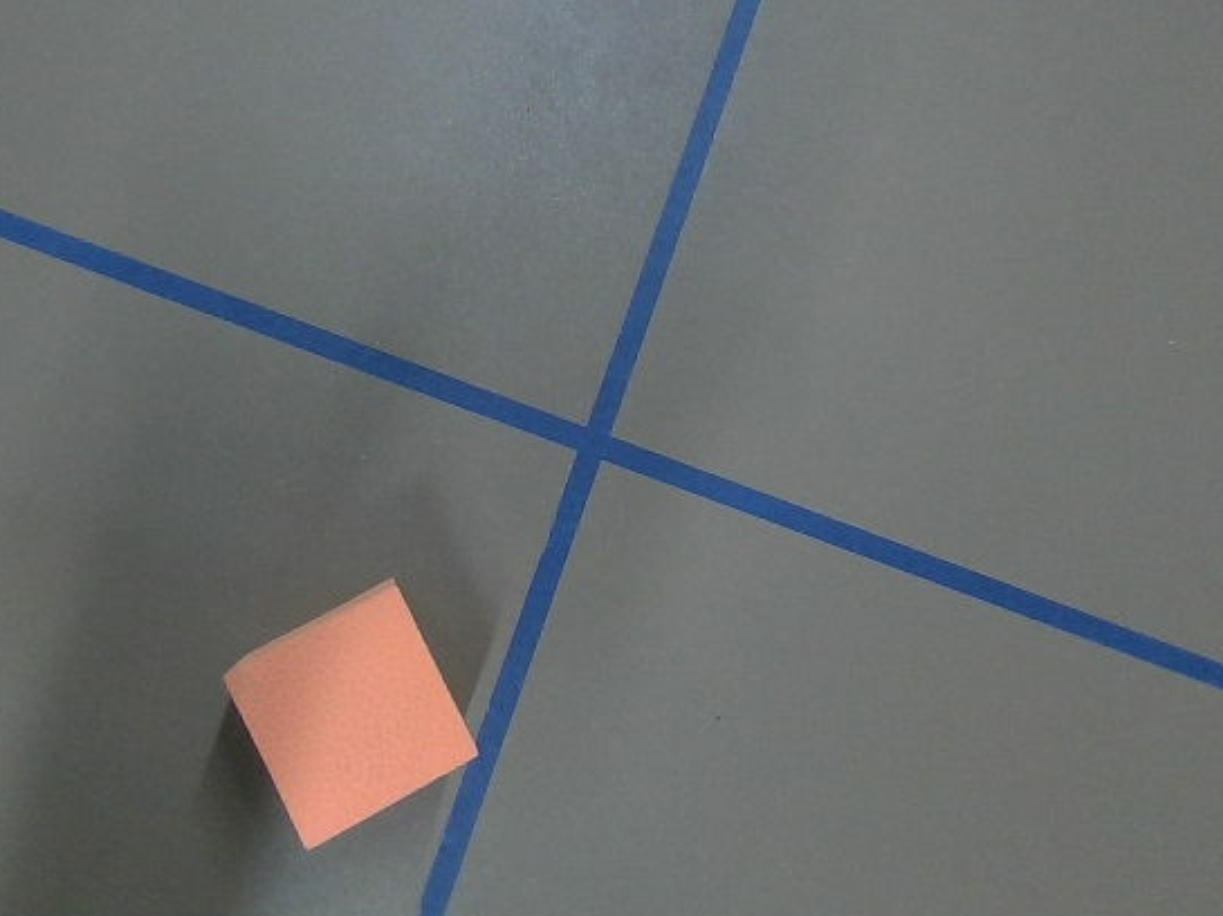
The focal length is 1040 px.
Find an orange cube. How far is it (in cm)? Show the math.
Location: (355, 724)
Edge pixels: (305, 624), (394, 801)
Apparent span = √((394 − 305)² + (801 − 624)²) = 198 px
True span ≈ 6.2 cm
Depth = focal length × true span ÷ apparent span = 1040 × 6.2 ÷ 198 = 32.6 cm
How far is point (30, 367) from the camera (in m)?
0.386
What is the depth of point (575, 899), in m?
0.387
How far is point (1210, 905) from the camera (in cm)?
41.6
